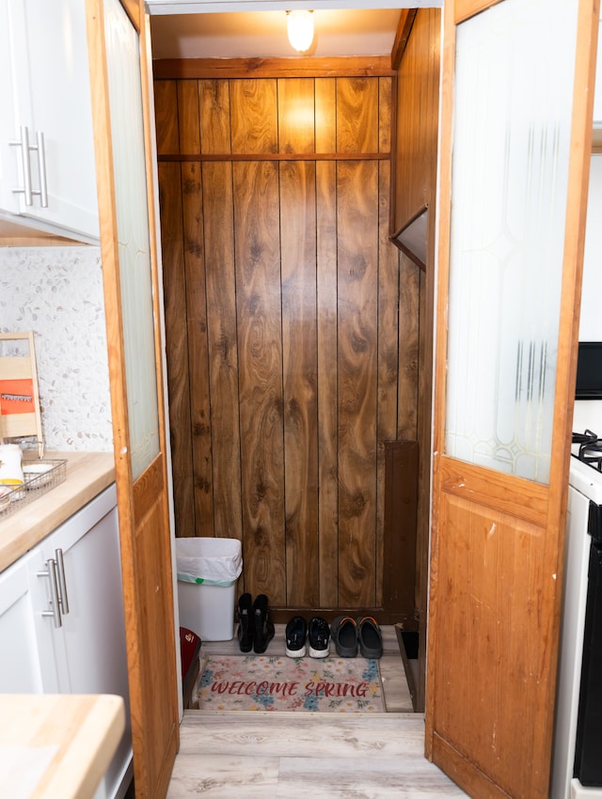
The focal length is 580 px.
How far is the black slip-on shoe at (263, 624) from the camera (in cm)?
277.1
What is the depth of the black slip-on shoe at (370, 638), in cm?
273.2
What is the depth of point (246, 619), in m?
2.771
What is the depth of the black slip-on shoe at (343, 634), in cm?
276.6
